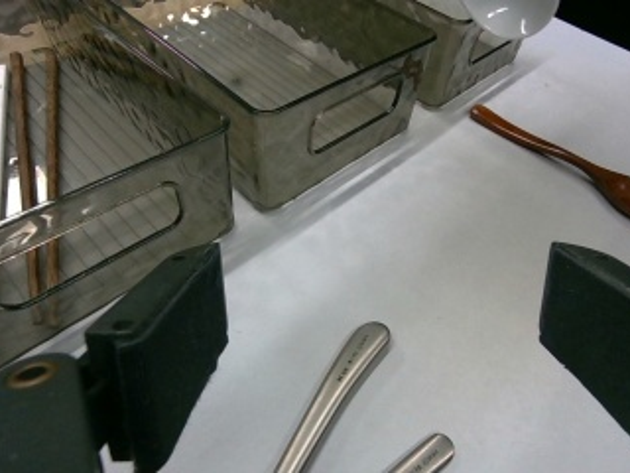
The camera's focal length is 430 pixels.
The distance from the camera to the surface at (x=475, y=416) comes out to 20.1 centimetres.
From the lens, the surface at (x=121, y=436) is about 6.9 centimetres away.
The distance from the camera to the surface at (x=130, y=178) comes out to 18.3 centimetres.
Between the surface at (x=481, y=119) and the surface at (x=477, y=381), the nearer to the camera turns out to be the surface at (x=477, y=381).
